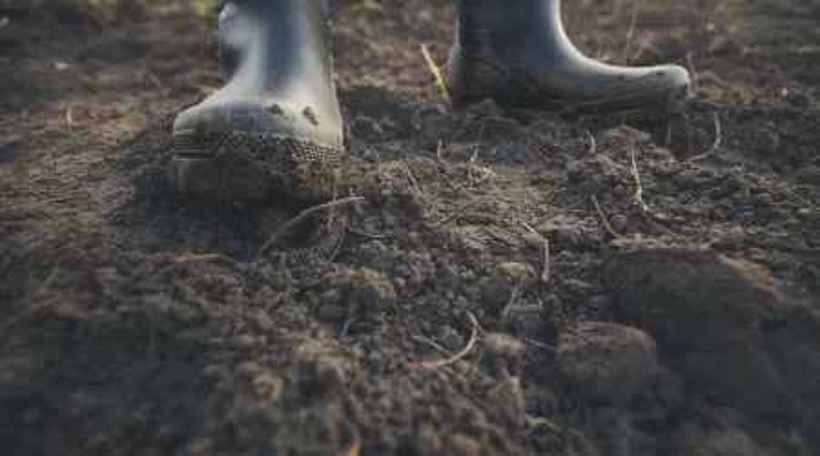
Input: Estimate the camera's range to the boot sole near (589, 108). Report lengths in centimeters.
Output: Approx. 90.9 cm.
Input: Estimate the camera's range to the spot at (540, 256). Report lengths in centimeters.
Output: Approx. 70.3 cm.
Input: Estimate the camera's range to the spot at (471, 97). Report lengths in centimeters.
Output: Approx. 96.7 cm.
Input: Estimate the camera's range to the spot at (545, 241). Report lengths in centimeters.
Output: Approx. 71.1 cm.
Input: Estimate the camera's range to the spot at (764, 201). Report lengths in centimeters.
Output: Approx. 72.5 cm.
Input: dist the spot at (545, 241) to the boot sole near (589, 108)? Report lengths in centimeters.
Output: Approx. 26.4 cm.
